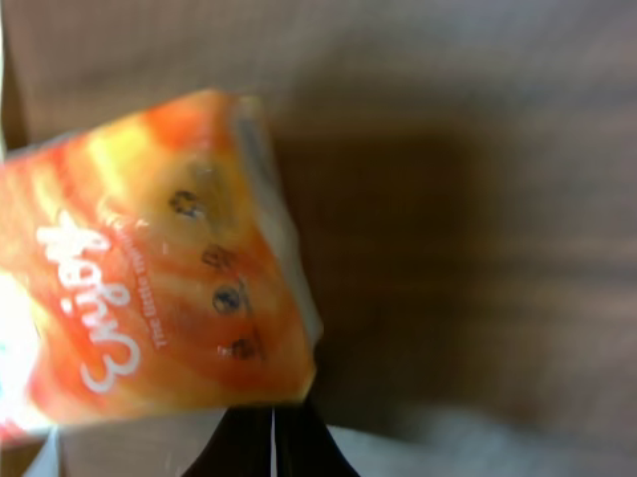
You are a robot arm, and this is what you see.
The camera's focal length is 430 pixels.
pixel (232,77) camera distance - 3 in
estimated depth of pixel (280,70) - 3 in
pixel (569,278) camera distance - 3 in
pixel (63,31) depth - 4 in
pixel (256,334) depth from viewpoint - 3 in
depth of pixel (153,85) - 4 in
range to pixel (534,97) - 3 in
